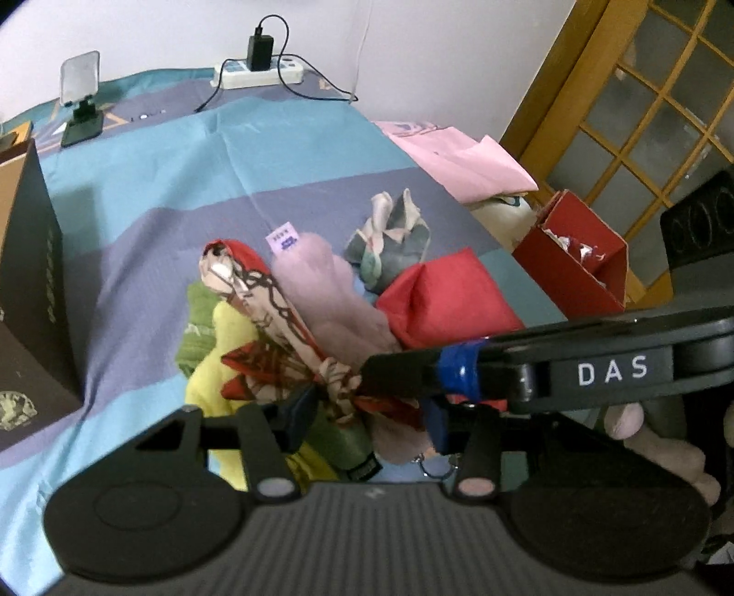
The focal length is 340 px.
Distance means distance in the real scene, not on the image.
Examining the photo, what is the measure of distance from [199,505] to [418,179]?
454mm

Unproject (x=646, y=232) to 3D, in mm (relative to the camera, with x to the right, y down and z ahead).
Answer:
(1065, -287, 1032)

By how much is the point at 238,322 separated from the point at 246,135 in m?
0.337

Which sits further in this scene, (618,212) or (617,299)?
(618,212)

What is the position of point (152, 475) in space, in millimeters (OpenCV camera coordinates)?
(-47, 36, 53)

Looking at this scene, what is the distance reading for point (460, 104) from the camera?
98.2 centimetres

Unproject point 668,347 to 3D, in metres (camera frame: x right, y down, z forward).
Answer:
(0.069, 0.010, 0.059)

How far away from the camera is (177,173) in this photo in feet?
1.020

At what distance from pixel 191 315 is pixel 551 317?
1.170ft

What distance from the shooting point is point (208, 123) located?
38.1 centimetres

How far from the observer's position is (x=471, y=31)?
0.724 m

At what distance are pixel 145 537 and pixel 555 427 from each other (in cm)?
9.8

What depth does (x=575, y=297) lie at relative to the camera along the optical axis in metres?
0.468

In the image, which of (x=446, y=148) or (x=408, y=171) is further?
(x=446, y=148)

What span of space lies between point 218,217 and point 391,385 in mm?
254

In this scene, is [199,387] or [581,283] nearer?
[199,387]

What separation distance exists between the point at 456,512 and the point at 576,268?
494 mm

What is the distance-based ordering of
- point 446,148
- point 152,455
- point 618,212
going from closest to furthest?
point 152,455 → point 446,148 → point 618,212

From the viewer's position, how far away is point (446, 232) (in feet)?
1.278

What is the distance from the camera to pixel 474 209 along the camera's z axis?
668 mm

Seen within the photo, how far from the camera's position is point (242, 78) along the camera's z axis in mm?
477

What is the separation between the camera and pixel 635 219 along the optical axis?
3.449ft

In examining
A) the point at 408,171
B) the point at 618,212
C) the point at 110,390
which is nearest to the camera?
the point at 110,390
